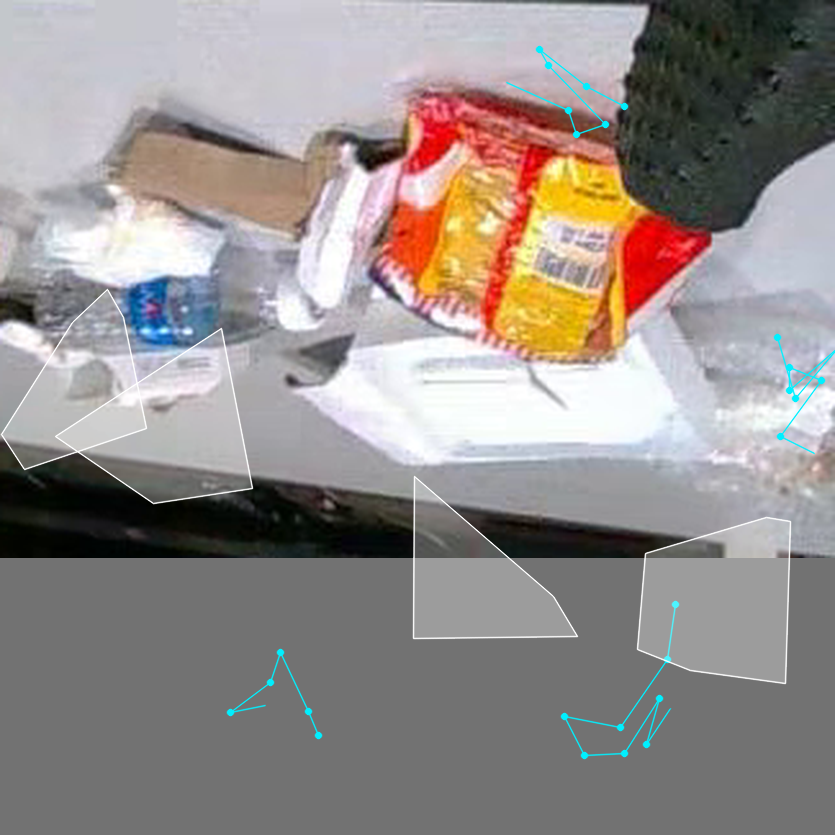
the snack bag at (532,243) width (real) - 10.7 centimetres
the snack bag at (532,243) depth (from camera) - 36.9 centimetres
